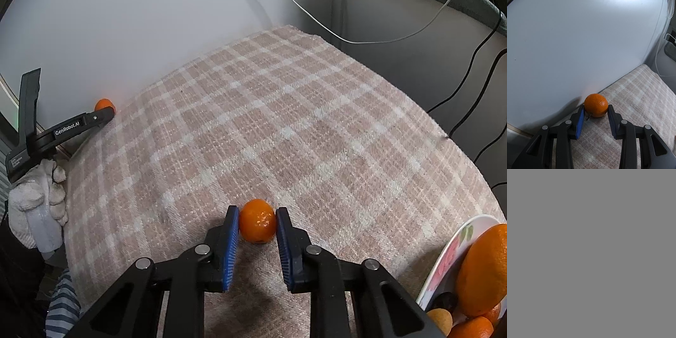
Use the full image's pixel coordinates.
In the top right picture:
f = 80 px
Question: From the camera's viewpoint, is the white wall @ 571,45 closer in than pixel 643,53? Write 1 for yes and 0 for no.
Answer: 1

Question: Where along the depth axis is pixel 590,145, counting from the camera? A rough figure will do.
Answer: 9 cm

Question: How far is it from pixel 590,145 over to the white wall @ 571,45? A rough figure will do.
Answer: 12 cm

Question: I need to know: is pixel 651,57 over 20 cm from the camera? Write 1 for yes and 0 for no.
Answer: 1

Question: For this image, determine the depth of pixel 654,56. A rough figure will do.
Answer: 36 cm

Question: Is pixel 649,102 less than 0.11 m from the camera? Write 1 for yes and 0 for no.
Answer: 0

